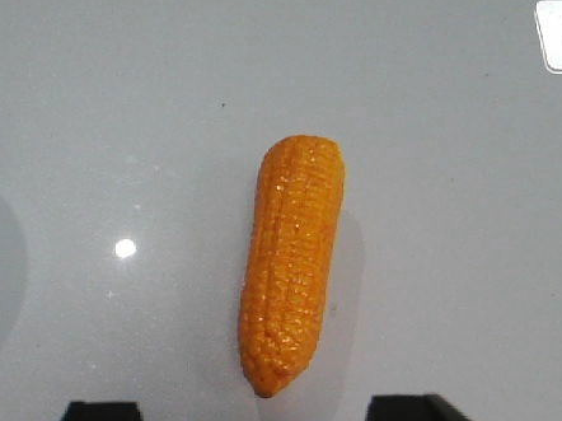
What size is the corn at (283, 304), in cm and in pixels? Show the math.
Real size ≈ 12.9 cm
Endpoints: (270, 396), (308, 136)
Size in pixels = √((308 − 270)² + (396 − 136)²) = 263 px
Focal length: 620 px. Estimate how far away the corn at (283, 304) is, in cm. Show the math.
Distance from the camera = focal length × real size ÷ size in pixels = 620 × 12.9 ÷ 263 = 30.4 cm
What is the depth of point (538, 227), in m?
0.331
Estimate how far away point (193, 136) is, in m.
0.371
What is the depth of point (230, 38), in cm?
40.9
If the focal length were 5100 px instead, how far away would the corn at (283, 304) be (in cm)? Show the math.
Distance from the camera = focal length × real size ÷ size in pixels = 5100 × 12.9 ÷ 263 = 250.2 cm
